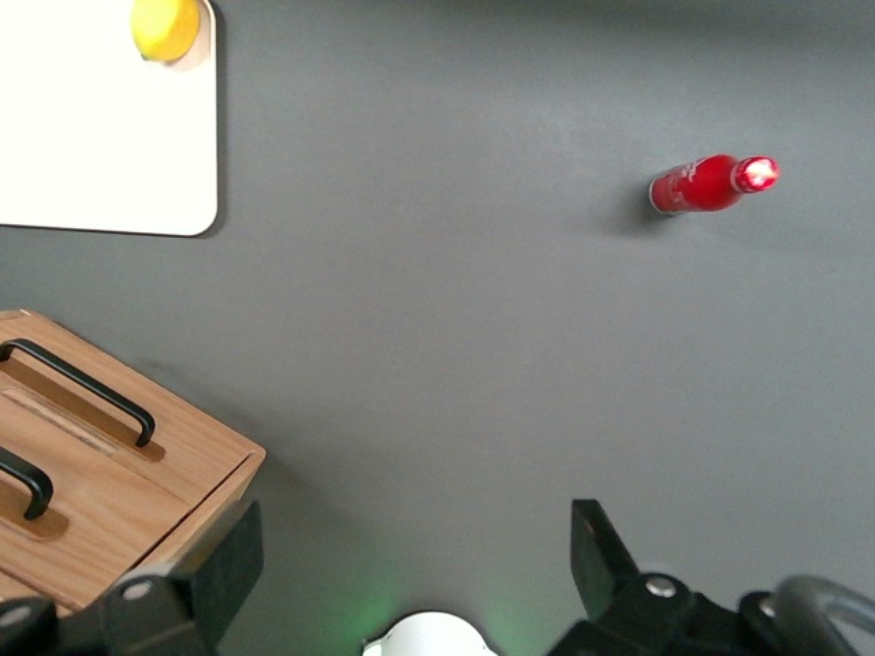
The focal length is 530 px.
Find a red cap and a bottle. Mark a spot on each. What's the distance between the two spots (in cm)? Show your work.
Red cap: pixel (755, 174), depth ≈ 42.3 cm
Bottle: pixel (712, 183), depth ≈ 46.3 cm
Difference in the image plane ≈ 1.4 cm
Depth difference = 46.3 − 42.3 = 4.0 cm
Distance = √(difference in the image plane² + depth difference²) = √(1.4² + 4.0²) = 4.2 cm
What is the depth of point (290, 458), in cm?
64.9
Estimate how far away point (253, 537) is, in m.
0.14
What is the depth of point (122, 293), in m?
0.62
